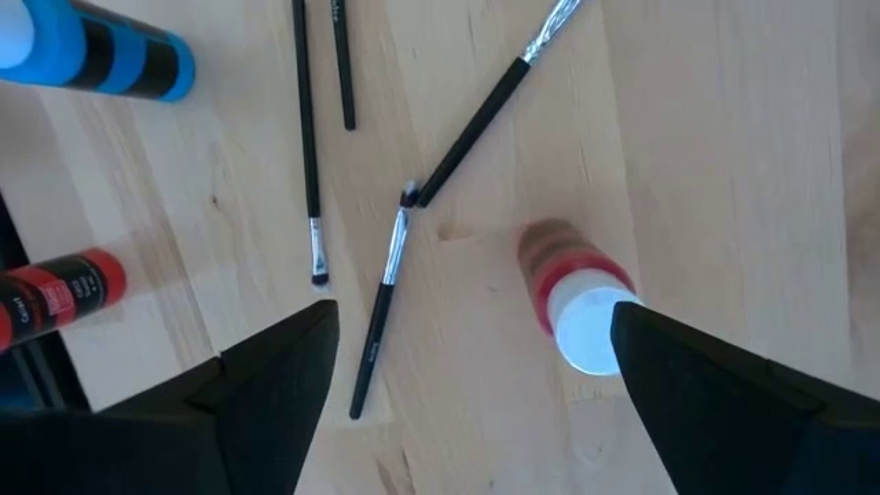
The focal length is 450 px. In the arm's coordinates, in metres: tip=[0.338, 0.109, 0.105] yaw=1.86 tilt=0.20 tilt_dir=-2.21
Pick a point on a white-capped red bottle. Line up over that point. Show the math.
White-capped red bottle: pixel (586, 308)
Going straight down, the gripper lands at: (488, 235)
Gap right in the image ≈ 0.028 m
Gap up in the image ≈ -0.003 m
Image right, in the arm's axes = (cos(yaw), sin(yaw)) = (cos(1.86), sin(1.86)) = (-0.285, 0.958)
Image up, in the arm's axes = (-sin(yaw), cos(yaw)) = (-0.958, -0.285)
Move = gap right * image right + gap up * image up = 0.028 * (-0.285, 0.958) + (-0.003) * (-0.958, -0.285) = (-0.005, 0.028) m
New position = tip + move = (0.338, 0.109) + (-0.005, 0.028) = (0.333, 0.137) m
Length of the move = sqrt((-0.005)^2 + 0.028^2) = 0.028 m
Lined up already (within 0.02 m)? 0.028 >= 0.02, so no
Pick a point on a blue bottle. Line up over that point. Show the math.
Blue bottle: pixel (81, 48)
Going straight down, the gripper lands at: (488, 235)
Gap right in the image ≈ -0.145 m
Gap up in the image ≈ 0.077 m
Image right, in the arm's axes = (cos(yaw), sin(yaw)) = (cos(1.86), sin(1.86)) = (-0.285, 0.958)
Image up, in the arm's axes = (-sin(yaw), cos(yaw)) = (-0.958, -0.285)
Move = gap right * image right + gap up * image up = -0.145 * (-0.285, 0.958) + 0.077 * (-0.958, -0.285) = (-0.032, -0.161) m
New position = tip + move = (0.338, 0.109) + (-0.032, -0.161) = (0.306, -0.052) m
Length of the move = sqrt((-0.032)^2 + (-0.161)^2) = 0.164 m
Lined up already (within 0.02 m)? 0.164 >= 0.02, so no
